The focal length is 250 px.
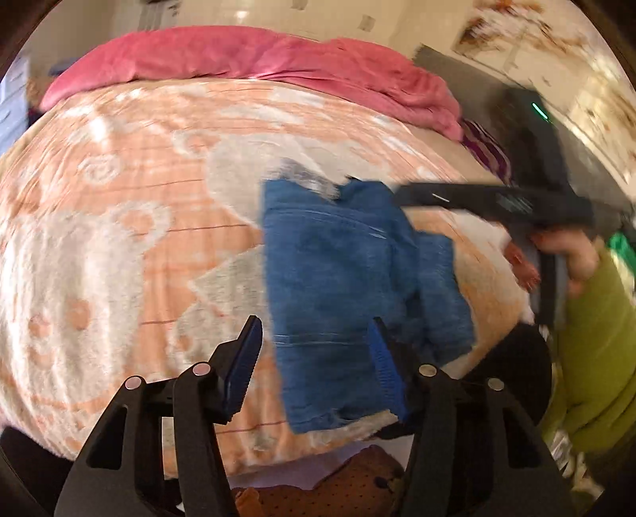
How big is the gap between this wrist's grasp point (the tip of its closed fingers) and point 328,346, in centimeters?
2.9

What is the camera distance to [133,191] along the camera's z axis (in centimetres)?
19.9

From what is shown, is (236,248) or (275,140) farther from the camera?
(275,140)

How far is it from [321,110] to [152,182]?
1.502 ft

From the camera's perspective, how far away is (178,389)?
6.1 cm

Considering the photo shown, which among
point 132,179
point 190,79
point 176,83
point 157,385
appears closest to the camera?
point 157,385

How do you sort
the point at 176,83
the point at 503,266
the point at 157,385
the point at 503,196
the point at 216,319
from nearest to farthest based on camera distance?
the point at 157,385
the point at 503,196
the point at 216,319
the point at 503,266
the point at 176,83

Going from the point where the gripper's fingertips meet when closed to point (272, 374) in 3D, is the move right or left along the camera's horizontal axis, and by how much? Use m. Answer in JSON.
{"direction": "left", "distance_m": 0.029}

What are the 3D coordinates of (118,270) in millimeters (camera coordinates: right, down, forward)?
(-154, 6, 145)

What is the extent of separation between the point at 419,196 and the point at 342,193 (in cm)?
10.8

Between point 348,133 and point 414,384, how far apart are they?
1.661ft

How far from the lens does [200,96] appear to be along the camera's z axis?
40.0cm

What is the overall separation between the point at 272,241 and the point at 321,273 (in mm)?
43

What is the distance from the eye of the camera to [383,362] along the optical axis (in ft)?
0.294

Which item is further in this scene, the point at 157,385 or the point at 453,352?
the point at 453,352

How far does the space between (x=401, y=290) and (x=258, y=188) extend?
0.606ft

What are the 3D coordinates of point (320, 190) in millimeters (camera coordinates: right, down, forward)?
(5, -70, 228)

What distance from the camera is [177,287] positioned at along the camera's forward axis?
6.21 inches

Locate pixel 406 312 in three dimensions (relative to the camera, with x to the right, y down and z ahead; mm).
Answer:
(71, 39, 180)

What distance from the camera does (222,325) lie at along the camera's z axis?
0.509ft

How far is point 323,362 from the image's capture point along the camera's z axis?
0.476ft

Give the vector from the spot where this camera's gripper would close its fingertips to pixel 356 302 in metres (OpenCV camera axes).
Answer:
(0.029, -0.007, 0.038)

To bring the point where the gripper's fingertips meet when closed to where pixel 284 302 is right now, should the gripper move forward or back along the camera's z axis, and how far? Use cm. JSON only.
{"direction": "forward", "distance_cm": 3.0}

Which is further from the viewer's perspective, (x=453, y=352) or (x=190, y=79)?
(x=190, y=79)

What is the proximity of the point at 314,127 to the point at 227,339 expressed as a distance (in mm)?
426

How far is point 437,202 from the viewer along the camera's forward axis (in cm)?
15.0

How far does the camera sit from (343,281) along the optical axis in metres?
0.172
